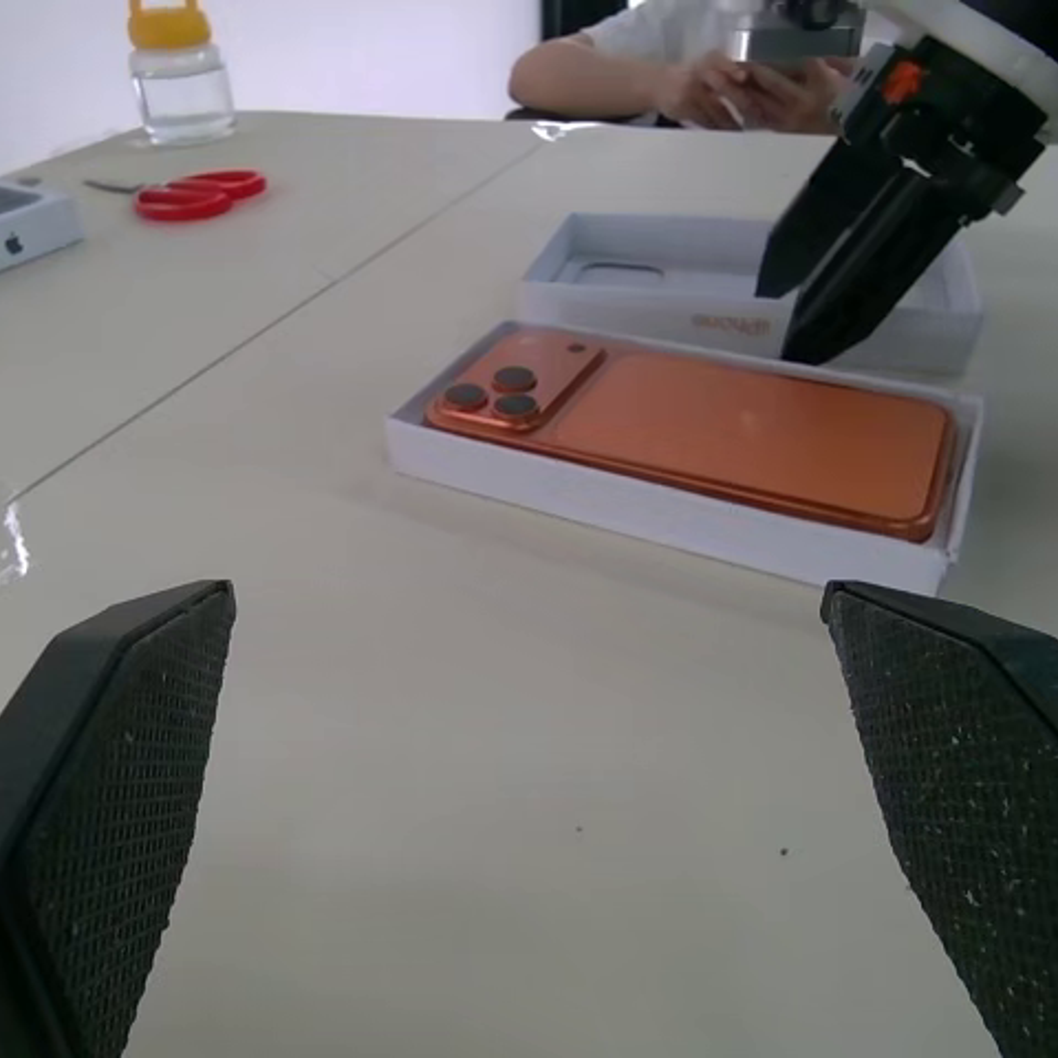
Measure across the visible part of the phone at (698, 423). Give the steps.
Actual span ~ 15.7 cm
Opposite edges: (463, 372), (948, 477)
Apparent span = sqrt((948 - 463)**2 + (477 - 372)**2) = 496 px
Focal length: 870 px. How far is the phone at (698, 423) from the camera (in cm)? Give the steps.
Distance = focal length * actual span / apparent span = 870 * 15.7 / 496 = 27.5 cm
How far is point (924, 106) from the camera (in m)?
0.263
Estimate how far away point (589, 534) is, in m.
0.270
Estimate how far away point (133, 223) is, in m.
0.567
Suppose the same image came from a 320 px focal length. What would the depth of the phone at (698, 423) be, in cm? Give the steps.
Distance = focal length * actual span / apparent span = 320 * 15.7 / 496 = 10.1 cm
